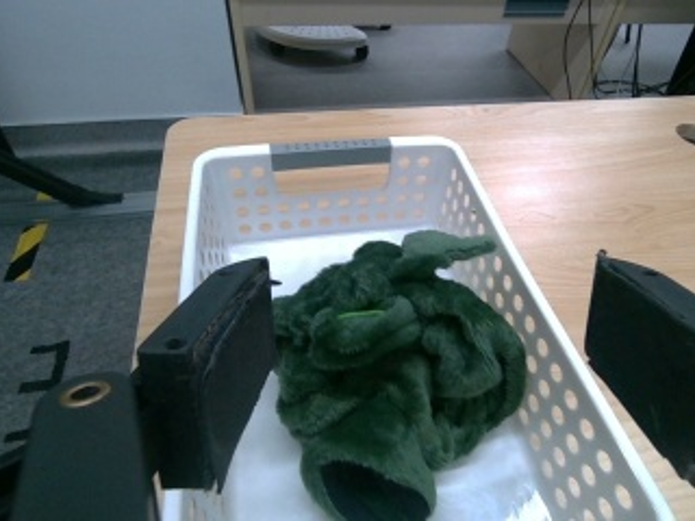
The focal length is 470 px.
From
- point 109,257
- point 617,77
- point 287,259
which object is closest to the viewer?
point 287,259

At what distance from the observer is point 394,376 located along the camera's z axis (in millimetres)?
220

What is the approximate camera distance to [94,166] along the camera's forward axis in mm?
1381

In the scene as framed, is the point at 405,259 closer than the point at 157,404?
No

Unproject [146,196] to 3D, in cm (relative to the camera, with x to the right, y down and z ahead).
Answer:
(-52.7, -16.9, 128.4)

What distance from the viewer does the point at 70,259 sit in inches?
45.11

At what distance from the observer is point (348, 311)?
219 mm

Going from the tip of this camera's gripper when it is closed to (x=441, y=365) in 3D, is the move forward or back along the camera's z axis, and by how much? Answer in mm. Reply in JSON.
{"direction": "forward", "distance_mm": 102}

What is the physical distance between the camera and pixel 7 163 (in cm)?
113.4

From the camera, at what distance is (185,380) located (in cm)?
6.6

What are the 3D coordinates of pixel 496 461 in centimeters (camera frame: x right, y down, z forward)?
(7.9, 10.6, 24.2)

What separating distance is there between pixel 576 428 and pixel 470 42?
213.1 centimetres

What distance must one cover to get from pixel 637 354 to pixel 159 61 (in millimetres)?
1480

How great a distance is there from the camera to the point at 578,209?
1.282 ft

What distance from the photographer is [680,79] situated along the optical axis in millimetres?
1291

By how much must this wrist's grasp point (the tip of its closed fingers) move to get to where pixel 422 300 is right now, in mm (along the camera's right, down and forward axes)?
(16, 11, 100)

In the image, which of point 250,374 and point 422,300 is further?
point 422,300

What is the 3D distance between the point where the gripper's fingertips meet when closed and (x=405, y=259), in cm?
10.5

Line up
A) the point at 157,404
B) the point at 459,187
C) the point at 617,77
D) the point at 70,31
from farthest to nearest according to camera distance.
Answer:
the point at 617,77
the point at 70,31
the point at 459,187
the point at 157,404

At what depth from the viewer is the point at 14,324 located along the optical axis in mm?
1025

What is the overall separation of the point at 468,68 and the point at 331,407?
1886 mm

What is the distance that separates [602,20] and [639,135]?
1.17 metres

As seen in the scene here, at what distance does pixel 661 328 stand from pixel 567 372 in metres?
0.14

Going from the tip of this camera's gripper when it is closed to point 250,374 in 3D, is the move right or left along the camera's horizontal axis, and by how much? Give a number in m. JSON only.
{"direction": "left", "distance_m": 0.036}

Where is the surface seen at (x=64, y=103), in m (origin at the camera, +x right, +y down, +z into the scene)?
(-0.791, -0.442, 1.375)

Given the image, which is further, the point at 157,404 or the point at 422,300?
the point at 422,300

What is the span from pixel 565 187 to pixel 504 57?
5.797 feet
